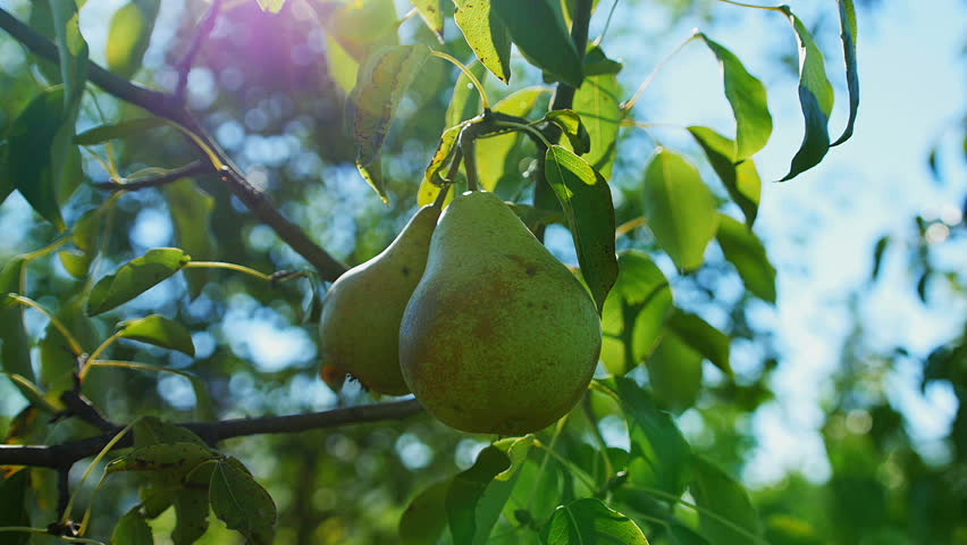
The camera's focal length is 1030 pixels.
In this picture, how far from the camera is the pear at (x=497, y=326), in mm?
Estimated at 348 mm.
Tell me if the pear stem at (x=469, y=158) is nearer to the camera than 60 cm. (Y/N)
Y
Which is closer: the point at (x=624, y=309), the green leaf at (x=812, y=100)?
That would be the green leaf at (x=812, y=100).
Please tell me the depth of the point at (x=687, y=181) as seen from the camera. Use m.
Maybe 0.546 m.
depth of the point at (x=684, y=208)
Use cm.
54.3 cm or so.
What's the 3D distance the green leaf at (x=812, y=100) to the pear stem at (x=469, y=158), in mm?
roughly 134 mm
